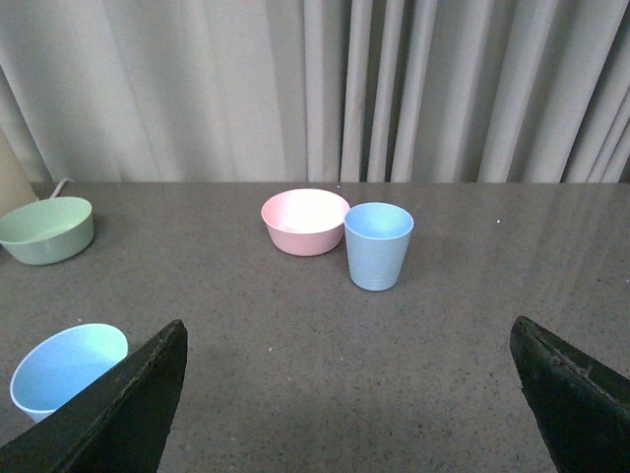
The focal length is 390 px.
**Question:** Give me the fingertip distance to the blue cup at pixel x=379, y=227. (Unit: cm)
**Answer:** Something like 38.5 cm.

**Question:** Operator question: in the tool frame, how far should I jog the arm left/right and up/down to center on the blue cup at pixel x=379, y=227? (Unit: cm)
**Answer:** It's 6.9 cm right and 15.5 cm down.

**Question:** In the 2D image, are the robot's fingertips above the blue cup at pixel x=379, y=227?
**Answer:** No.

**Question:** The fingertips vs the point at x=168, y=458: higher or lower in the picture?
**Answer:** The fingertips are higher in the picture.

